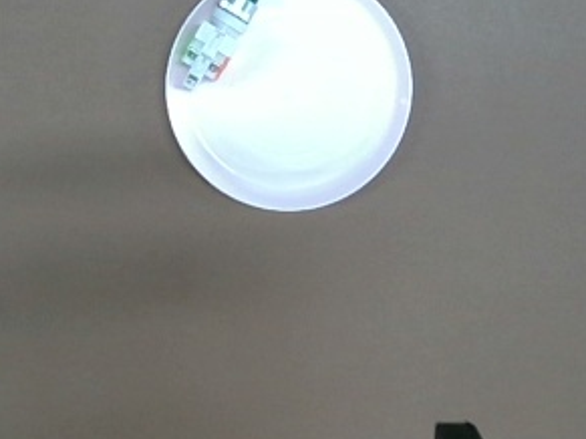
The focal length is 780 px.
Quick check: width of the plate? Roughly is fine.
184 mm.
